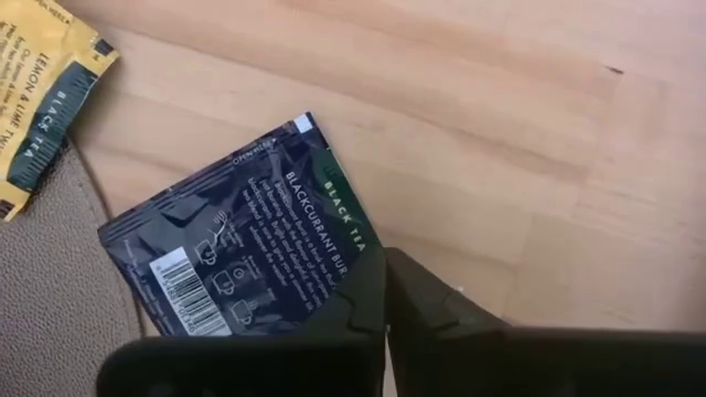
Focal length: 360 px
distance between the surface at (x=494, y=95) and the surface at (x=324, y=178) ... 2.2 in.
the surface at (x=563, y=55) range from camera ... 4.1 in.
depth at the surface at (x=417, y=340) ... 2.8 in.
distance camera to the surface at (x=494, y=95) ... 4.2 in.
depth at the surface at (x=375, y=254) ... 3.9 in.
